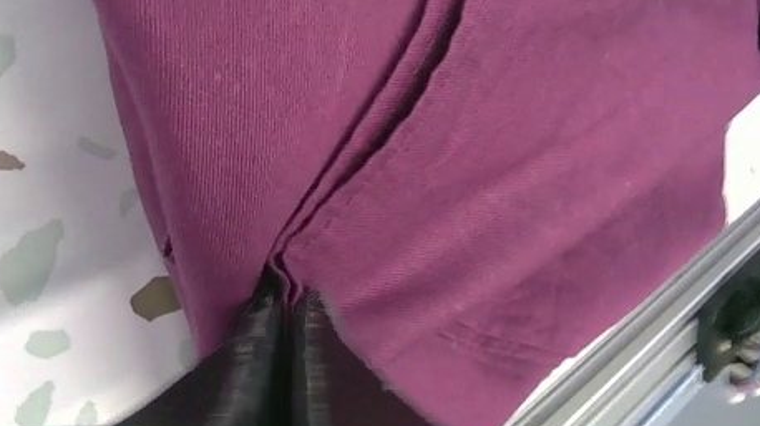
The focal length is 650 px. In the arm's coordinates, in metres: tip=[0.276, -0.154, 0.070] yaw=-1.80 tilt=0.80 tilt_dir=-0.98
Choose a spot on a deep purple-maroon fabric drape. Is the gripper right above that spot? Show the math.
Deep purple-maroon fabric drape: at (435, 58)
Going straight down, the gripper lands at: (254, 270)
Error right in the picture ≈ 0.076 m
Error up in the picture ≈ 0.048 m
Picture right, in the arm's axes = (cos(yaw), sin(yaw)) = (cos(-1.80), sin(-1.80)) = (-0.227, -0.974)
Picture up, in the arm's axes = (-sin(yaw), cos(yaw)) = (0.974, -0.227)
Move = error right · picture right + error up · picture up = 0.076 · (-0.227, -0.974) + 0.048 · (0.974, -0.227) = (0.030, -0.085) m
Goal = tip + move = (0.276, -0.154) + (0.030, -0.085) = (0.306, -0.239) m
Distance to move = √(0.030² + (-0.085)²) = 0.090 m
Lined up (within 0.02 m)? 0.090 ≥ 0.02, so no
